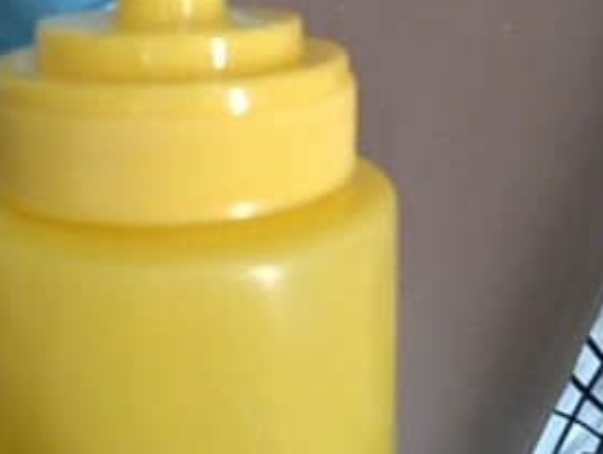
- If I drew a straight line from the spot at x=454, y=152 to the bottle at x=176, y=323, how long would it be, in centimetres? Return JSON.
- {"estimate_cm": 25.5}
- between the spot at x=25, y=400 and the spot at x=435, y=117 which is further from camera
Return JSON.
- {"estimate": "spot at x=435, y=117"}
- Estimate how far the spot at x=25, y=400 lies from the spot at x=435, y=117 in the physical scene. Measure in centimetres. Return JSON.
- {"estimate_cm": 23.4}
- Could you estimate how far the bottle at x=176, y=323 is from the camera, in centimetres? Return JSON.
- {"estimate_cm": 7.8}
- The spot at x=305, y=275: less than 5 centimetres from camera? Return JSON.
- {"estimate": false}
- Work out how far the spot at x=275, y=338 is from the camera's viewpoint. Measure in centimetres. Return JSON.
- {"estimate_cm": 8.1}
